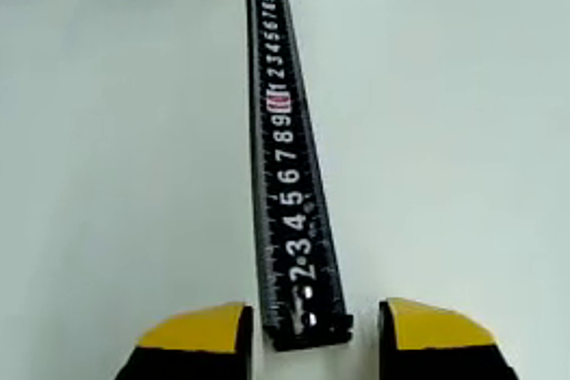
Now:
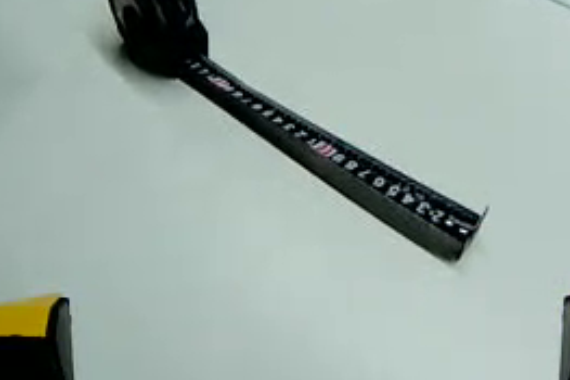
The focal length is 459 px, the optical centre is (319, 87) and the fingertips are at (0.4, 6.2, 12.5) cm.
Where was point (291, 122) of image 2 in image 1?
[282, 56]
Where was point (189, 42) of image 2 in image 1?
out of view
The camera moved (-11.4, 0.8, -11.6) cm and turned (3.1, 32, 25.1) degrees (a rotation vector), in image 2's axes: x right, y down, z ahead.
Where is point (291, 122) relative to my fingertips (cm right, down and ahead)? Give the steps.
In image 1: (282, 56)
Lens distortion: small
Without the rotation = (282, 56) rotated by (-3.1, -32, -25.1) degrees = (-19, 165)
Parallax in x = -19 - 291 = -310 px
Pixels from centre = -19 - 319 = -338 px
Depth = (focal length × move right - pixels from centre × move ahead) / parallax = (459 × (-11.4) - (-338) × (-11.6)) / (-310) = (-5232.6 - 3920.8) / (-310) = -9153.4 / (-310) = 29.5 cm
Right of the camera = (x - centre x) × depth / focal length = (291 - 319) × 29.5 / 459 = -1.8 cm
Down from the camera = (y - centre y) × depth / focal length = (122 - 87) × 29.5 / 459 = 2.2 cm
Offset = (right, down, depth) - fingertips = (-1.8, 2.2, 29.5) - (0.4, 6.2, 12.5) = (-2.2, -4.0, 17.0) cm
Between the fingers? no
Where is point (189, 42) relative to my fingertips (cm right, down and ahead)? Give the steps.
In image 1: out of view, so can't triangulate
Estimated depth ≈ 33.6 cm
Right of the camera ≈ -9.8 cm
Down from the camera ≈ -3.4 cm
Offset = (right, down, depth) - fingertips = (-9.8, -3.4, 33.6) - (0.4, 6.2, 12.5) = (-10.2, -9.6, 21.1) cm
Between the fingers? no
